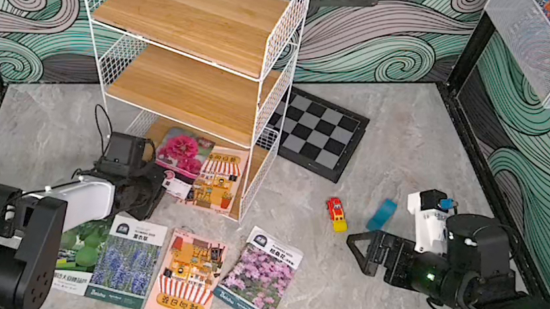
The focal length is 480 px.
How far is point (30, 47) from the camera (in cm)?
119.9
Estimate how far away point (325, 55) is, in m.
1.222
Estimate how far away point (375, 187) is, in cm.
104.2
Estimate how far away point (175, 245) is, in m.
0.945
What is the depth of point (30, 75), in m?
1.264
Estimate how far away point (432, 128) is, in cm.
115.9
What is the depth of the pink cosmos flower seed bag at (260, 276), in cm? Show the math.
Actual size: about 11.8 cm
Opposite edges: (232, 260), (289, 291)
Size in the image = sqrt((289 - 232)^2 + (291 - 260)^2) = 65 px
Depth = focal length * actual size / size in the image = 480 * 11.8 / 65 = 87.1 cm
